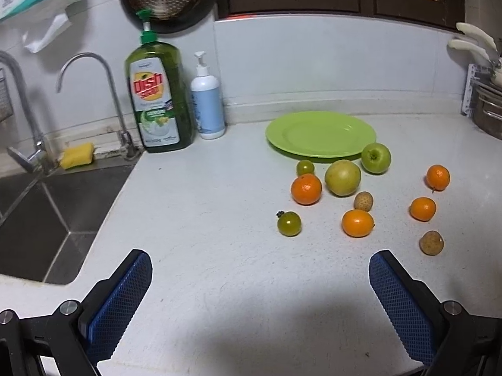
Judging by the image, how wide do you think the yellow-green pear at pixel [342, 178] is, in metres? 0.051
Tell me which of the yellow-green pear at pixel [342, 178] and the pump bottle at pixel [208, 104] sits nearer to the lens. yellow-green pear
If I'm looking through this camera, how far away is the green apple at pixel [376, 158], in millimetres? 380
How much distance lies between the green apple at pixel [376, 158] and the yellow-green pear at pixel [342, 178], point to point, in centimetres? 8.7
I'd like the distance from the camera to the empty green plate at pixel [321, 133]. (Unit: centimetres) 52.9
